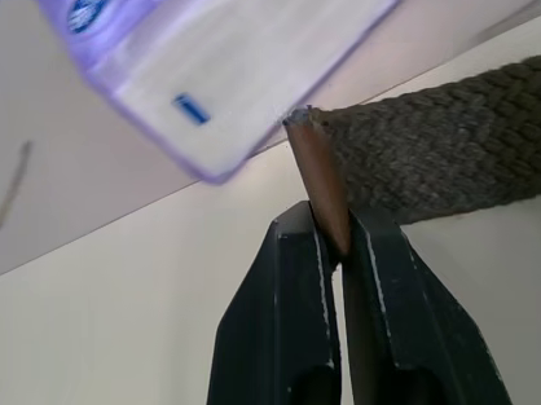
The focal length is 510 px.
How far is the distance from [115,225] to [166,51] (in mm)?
99

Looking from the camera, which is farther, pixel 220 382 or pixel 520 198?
pixel 520 198

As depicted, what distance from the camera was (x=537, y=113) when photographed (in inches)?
4.95

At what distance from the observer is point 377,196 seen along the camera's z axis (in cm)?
14.1

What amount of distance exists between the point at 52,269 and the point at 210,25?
15.1 centimetres

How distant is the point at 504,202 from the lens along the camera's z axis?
0.415 feet

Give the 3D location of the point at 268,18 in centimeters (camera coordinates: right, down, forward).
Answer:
(-0.1, -5.6, 15.4)

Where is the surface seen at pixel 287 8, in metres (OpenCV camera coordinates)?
(0.005, -0.059, 0.154)

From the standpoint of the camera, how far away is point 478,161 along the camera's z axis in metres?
0.130

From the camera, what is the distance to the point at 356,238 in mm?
80

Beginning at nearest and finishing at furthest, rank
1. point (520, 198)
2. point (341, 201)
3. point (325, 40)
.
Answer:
1. point (341, 201)
2. point (520, 198)
3. point (325, 40)

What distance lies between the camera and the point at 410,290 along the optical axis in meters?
0.070

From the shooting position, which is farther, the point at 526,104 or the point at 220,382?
the point at 526,104

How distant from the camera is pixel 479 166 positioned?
130 mm

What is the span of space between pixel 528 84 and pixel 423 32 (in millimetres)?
48

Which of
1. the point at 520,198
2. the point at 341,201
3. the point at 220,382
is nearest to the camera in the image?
the point at 220,382

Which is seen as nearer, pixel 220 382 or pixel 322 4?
pixel 220 382

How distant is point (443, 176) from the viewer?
0.134 metres

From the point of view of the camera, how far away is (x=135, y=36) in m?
0.152

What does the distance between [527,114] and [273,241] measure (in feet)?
0.280

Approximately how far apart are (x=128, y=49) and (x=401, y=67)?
0.087 meters

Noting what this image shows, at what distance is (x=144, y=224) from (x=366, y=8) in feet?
0.402

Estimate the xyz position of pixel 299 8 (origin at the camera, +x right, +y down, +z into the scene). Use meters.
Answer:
(0.009, -0.060, 0.155)
